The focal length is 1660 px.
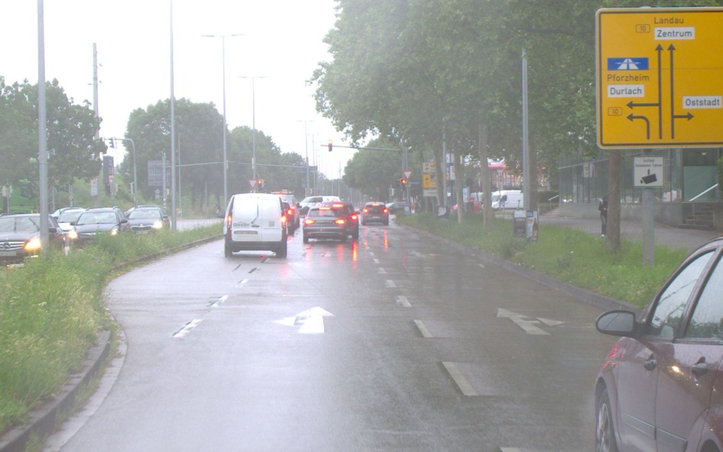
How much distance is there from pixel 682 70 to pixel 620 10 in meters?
1.64

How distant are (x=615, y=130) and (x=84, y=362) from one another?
19628mm

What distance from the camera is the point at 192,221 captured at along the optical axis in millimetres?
59907

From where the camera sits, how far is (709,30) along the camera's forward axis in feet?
105

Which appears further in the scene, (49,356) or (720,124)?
(720,124)

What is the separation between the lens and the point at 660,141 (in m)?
31.9

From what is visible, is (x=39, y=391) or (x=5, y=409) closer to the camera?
(x=5, y=409)

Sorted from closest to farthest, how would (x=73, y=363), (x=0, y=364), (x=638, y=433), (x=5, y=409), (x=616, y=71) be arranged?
(x=638, y=433) < (x=5, y=409) < (x=0, y=364) < (x=73, y=363) < (x=616, y=71)

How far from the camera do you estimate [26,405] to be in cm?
1098

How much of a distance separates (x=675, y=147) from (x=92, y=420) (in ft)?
71.2

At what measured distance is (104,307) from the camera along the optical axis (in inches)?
718

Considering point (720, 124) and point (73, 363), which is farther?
point (720, 124)

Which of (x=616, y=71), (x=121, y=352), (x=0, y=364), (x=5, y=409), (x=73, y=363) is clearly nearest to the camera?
(x=5, y=409)

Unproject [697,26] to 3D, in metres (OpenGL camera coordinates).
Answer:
(6.42, 3.80, -31.95)

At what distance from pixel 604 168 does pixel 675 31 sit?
293cm

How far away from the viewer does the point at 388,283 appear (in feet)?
106

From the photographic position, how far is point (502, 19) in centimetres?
3568

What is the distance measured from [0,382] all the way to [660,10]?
78.7ft

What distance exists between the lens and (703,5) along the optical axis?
111ft

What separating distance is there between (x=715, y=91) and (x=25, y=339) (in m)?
20.9

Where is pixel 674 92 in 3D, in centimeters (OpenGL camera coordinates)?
(598, 254, -3196)

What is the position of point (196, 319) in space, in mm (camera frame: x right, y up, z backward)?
(-2202, -1234, -22188)

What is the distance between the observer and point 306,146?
107 ft
